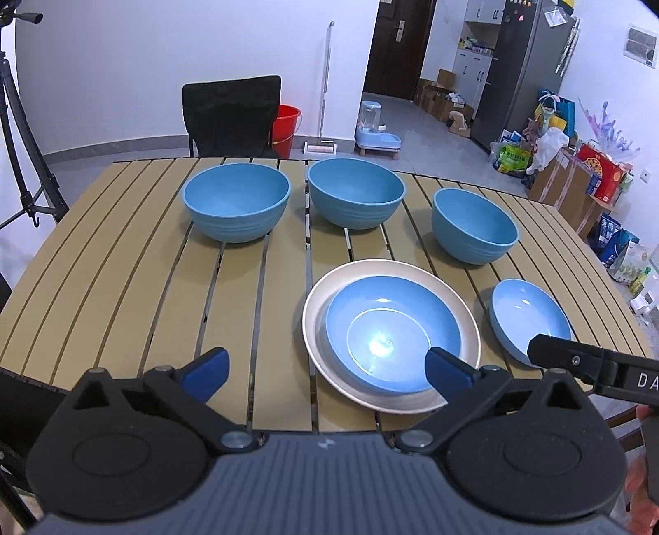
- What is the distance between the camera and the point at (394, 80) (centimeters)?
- I'd say 345.6 centimeters.
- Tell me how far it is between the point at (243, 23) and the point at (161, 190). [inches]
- About 57.4 inches.
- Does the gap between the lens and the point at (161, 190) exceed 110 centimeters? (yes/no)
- no
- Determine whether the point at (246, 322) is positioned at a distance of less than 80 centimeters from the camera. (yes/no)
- yes
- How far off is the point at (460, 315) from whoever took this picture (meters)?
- That's 0.343 meters.
